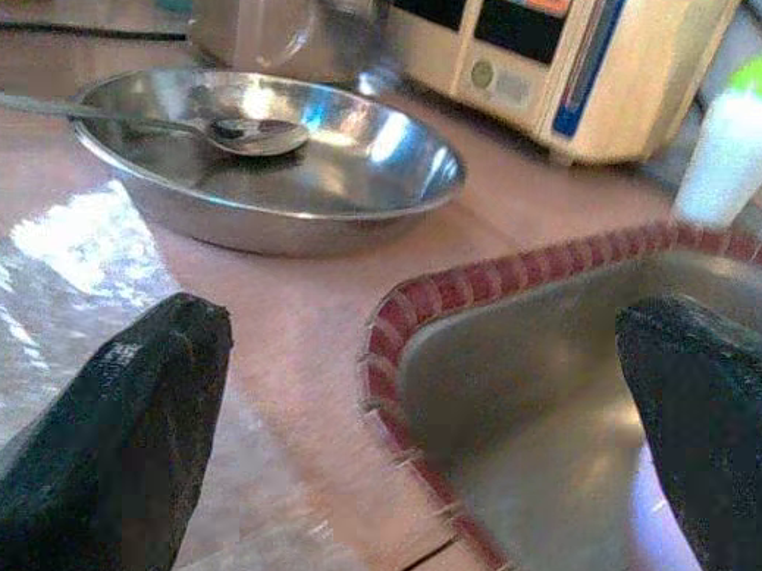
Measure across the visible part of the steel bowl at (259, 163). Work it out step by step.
Real span ≈ 15.5 cm
Opposite edges: (76, 133), (454, 195)
Apparent span = √((454 - 76)² + (195 - 133)²) = 383 px
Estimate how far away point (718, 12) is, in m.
0.394
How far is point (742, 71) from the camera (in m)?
0.362
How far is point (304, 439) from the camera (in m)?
0.166
